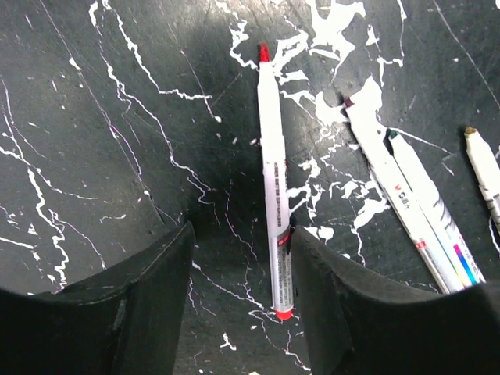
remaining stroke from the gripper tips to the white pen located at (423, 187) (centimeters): 0.6
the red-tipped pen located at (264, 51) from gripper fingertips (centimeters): 7.9
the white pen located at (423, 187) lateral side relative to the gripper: right
